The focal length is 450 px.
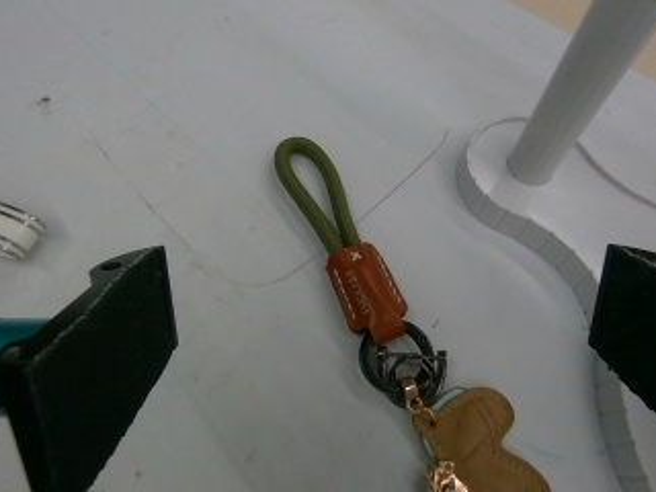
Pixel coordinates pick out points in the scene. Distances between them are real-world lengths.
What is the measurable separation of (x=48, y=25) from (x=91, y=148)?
0.346 ft

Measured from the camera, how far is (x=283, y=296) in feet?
0.598

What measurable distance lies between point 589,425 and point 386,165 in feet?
0.441

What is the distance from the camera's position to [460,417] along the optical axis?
15.6 centimetres

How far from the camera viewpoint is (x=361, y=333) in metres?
0.172

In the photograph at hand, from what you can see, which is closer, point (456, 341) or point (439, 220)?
point (456, 341)

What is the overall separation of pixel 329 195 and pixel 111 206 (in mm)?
99

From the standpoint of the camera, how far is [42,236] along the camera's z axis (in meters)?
0.196

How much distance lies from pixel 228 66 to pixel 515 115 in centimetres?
15.5

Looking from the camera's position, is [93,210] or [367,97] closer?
[93,210]

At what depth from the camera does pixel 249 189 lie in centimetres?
20.7

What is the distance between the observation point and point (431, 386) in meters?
0.160

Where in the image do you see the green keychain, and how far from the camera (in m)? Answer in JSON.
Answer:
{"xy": [365, 306], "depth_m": 0.168}

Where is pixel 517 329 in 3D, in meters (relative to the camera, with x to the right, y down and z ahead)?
(0.075, 0.033, 0.175)

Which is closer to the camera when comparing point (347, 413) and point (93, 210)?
point (347, 413)

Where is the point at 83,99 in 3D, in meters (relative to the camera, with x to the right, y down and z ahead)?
(-0.129, -0.077, 0.234)

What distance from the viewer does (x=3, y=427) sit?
0.521 ft

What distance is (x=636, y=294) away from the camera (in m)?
0.082

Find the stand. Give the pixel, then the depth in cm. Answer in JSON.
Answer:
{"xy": [581, 89], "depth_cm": 14.8}
